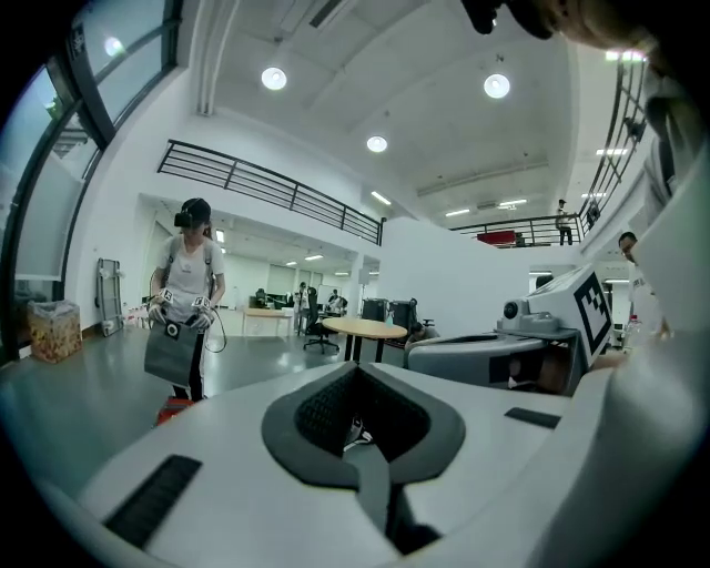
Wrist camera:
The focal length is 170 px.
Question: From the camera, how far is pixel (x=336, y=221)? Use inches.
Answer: 179.1

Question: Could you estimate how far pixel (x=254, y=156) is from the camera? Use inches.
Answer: 119.8

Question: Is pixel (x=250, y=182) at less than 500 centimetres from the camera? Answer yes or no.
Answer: Yes.

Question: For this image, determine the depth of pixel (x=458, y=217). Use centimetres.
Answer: 763.2

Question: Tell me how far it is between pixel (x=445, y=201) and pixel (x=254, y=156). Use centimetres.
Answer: 796.4

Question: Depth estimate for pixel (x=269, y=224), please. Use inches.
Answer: 130.5

